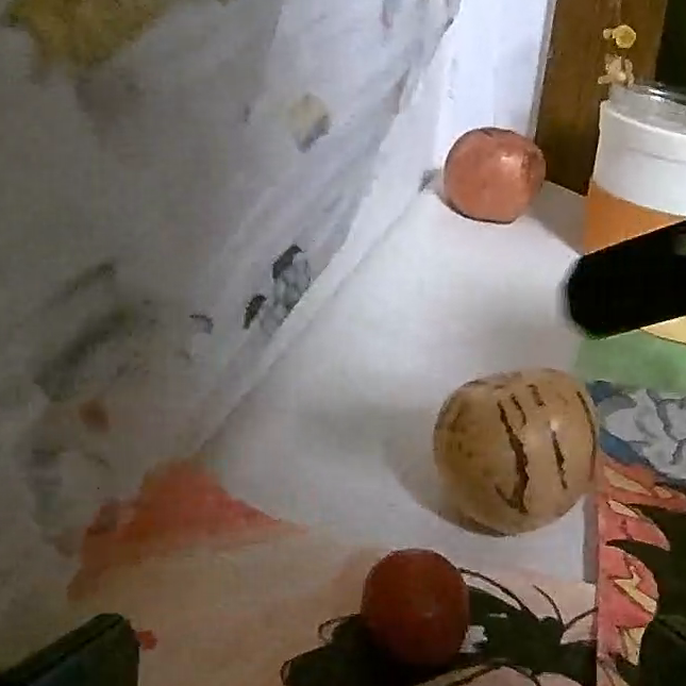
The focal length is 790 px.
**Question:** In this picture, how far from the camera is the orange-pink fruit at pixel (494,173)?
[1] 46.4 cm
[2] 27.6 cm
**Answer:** 1

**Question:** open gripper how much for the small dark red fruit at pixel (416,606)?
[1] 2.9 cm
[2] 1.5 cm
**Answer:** 1

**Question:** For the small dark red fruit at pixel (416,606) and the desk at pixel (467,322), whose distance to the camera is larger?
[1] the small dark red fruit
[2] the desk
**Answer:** 2

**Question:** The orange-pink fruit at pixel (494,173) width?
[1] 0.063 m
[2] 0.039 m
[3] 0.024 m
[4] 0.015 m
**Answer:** 1

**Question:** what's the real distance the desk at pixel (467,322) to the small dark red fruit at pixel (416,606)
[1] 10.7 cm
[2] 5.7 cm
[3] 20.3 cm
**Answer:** 3

